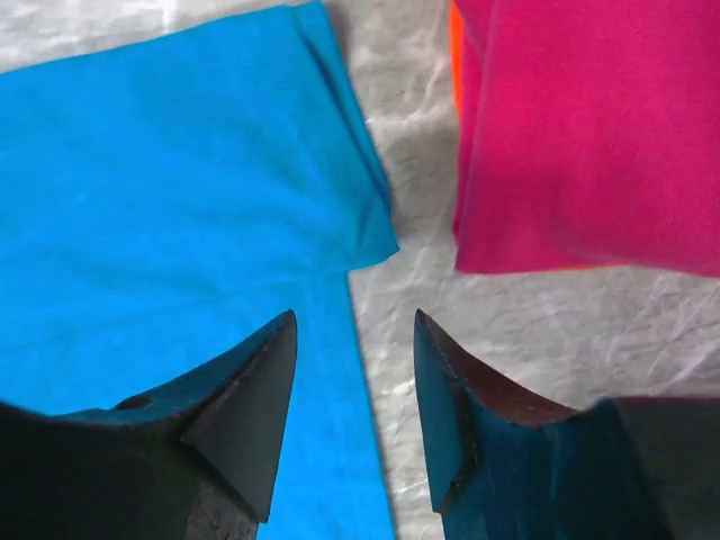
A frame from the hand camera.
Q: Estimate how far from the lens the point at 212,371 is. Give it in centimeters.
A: 9.2 centimeters, roughly.
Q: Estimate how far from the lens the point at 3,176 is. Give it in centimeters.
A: 17.7 centimeters, roughly.
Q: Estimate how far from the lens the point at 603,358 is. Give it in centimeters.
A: 21.3 centimeters, roughly.
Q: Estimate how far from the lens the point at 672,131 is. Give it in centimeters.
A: 10.8 centimeters, roughly.
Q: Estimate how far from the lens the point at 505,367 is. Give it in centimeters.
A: 21.5 centimeters, roughly.
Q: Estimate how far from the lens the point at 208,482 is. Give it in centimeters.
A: 7.1 centimeters, roughly.
